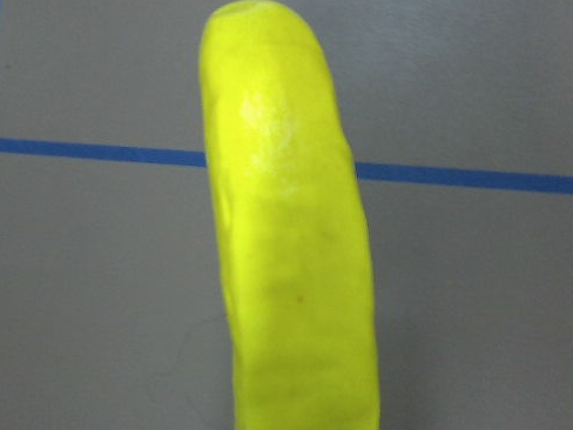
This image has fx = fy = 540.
Query: Which is at a greater distance from the camera, the spot at pixel (x=473, y=309) or the spot at pixel (x=74, y=156)?
Result: spot at pixel (x=74, y=156)
Query: Tell me how far into the scene the spot at pixel (x=405, y=106) sits, measured from the camera. (Unit: cm)
Result: 33
Query: In terms of distance from the camera, does the spot at pixel (x=403, y=208) exceed the spot at pixel (x=315, y=167)? (Y/N)
Result: Y
Query: Please report the distance between the lens and the spot at pixel (x=197, y=364). (Unit: cm)
Result: 34
Query: Distance from camera to the spot at pixel (x=53, y=215): does it exceed 20 cm? (Y/N)
Result: Y
Query: Length of the straight line joining the spot at pixel (x=405, y=106) and the spot at pixel (x=473, y=309) (cm)?
Result: 13
